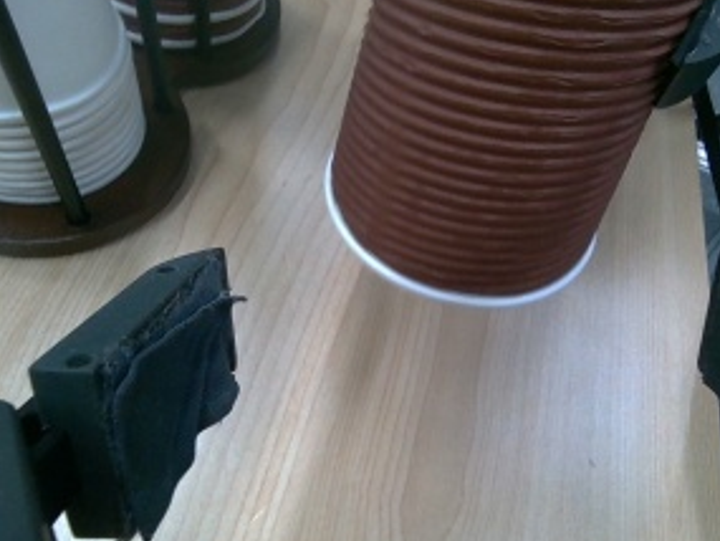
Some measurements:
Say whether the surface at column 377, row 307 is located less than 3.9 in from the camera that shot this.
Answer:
no
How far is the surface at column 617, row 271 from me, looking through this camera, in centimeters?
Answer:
around 26.5 cm
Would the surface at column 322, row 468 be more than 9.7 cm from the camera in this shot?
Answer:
yes
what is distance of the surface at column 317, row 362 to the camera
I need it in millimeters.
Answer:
around 216 mm
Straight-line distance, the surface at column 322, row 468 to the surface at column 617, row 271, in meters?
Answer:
around 0.173 m
